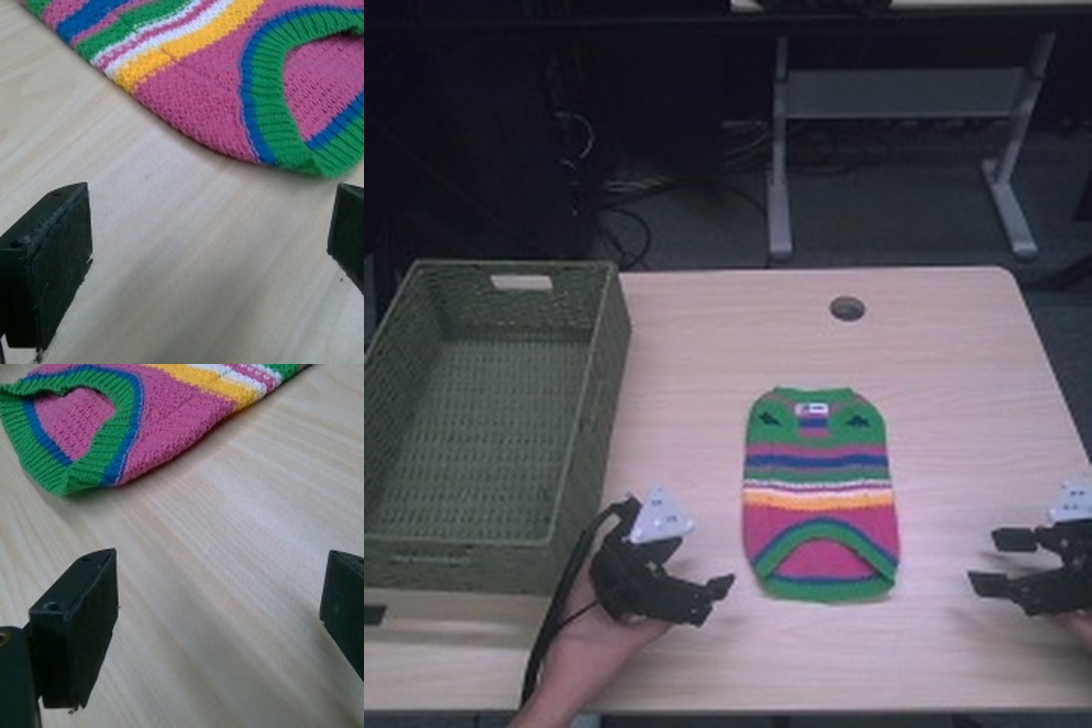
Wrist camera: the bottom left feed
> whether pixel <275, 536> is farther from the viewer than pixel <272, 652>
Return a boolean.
true
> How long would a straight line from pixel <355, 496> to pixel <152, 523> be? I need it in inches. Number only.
3.4
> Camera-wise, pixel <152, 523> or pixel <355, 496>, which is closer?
pixel <355, 496>
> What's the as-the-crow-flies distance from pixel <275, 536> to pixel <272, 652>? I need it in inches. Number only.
1.8
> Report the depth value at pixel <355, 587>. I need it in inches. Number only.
3.1
